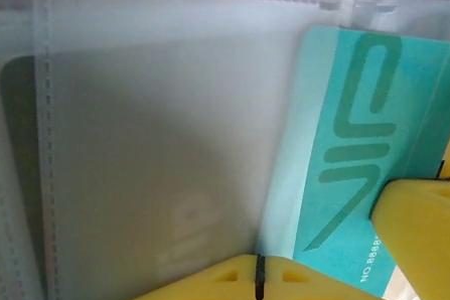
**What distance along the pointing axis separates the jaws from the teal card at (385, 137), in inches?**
0.6 in.

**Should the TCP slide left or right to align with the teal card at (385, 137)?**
Right.

